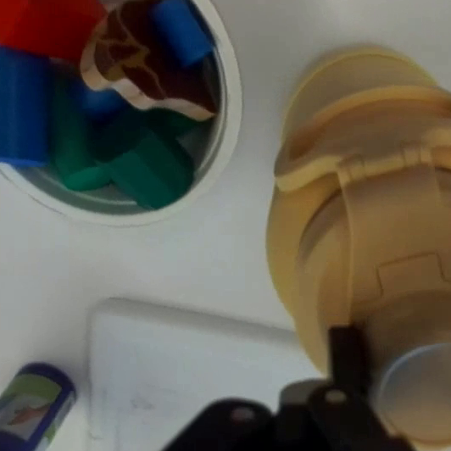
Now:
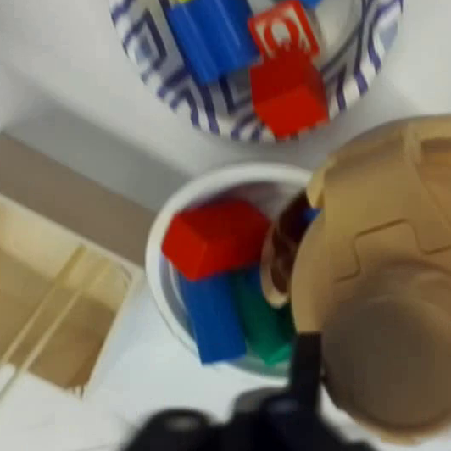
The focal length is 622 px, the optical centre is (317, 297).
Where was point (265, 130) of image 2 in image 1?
out of view
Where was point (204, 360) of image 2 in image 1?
out of view
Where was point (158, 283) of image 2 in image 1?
out of view
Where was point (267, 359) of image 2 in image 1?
[65, 179]
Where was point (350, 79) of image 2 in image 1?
out of view
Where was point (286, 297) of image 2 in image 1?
[104, 81]
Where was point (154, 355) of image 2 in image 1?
out of view
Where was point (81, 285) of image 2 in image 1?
out of view
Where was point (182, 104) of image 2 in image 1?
out of view
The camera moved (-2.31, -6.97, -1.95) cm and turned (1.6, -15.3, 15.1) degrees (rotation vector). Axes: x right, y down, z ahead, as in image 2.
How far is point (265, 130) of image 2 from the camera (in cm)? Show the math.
Same point in image 1: out of view, so can't triangulate
Depth by eye: about 33.3 cm
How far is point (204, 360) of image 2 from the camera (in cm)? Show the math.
Same point in image 1: out of view, so can't triangulate
Depth by eye: about 37.6 cm
